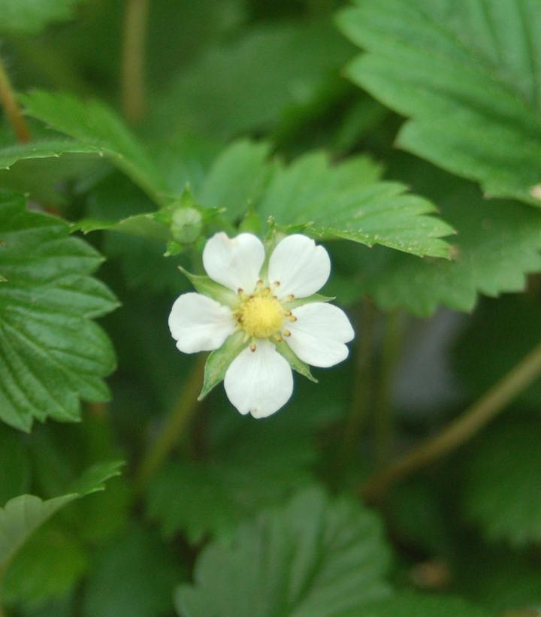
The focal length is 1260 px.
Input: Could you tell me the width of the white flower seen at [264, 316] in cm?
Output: 1.5 centimeters.
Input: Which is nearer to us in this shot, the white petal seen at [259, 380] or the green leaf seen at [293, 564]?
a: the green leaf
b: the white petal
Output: b
